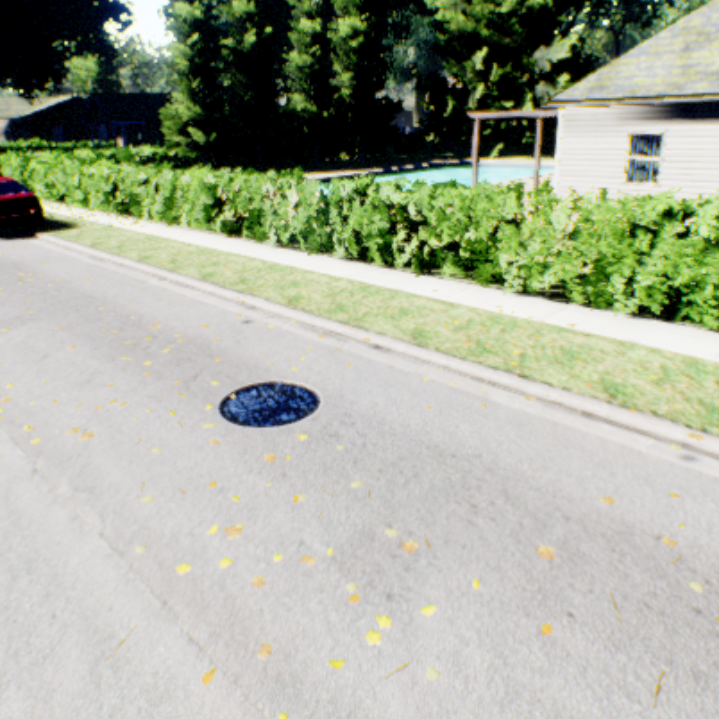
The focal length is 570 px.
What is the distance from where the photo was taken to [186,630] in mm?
3768

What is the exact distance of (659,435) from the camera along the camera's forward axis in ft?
19.1

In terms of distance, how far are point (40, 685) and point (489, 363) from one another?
5420 millimetres

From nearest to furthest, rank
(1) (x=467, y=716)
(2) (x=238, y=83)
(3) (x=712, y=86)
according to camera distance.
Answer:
(1) (x=467, y=716) → (3) (x=712, y=86) → (2) (x=238, y=83)

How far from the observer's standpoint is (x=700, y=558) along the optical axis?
4322mm

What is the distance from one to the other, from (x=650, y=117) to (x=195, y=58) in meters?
26.9

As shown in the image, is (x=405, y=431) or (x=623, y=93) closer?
(x=405, y=431)

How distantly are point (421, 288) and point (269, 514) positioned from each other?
6.39m

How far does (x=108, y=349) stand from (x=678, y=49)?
17270 millimetres

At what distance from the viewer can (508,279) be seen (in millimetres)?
9838

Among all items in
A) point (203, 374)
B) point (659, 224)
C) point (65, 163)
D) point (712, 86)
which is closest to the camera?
point (203, 374)

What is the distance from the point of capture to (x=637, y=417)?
5945 mm

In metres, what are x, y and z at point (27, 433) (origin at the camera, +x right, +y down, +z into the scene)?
(-3.48, 0.76, 6.00)

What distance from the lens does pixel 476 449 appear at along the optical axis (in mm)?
5646

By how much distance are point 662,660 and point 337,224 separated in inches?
401

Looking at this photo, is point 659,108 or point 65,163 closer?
point 659,108

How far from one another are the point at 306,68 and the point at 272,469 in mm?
39061

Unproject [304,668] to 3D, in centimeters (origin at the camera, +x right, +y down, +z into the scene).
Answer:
(-32, 177, 353)

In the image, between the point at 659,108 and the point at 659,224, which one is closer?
the point at 659,224

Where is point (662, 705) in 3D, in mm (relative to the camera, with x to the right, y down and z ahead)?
(1605, 1815, 3332)

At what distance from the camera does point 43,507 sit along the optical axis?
489 centimetres

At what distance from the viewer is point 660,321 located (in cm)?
856

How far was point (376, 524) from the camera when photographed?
4660 mm
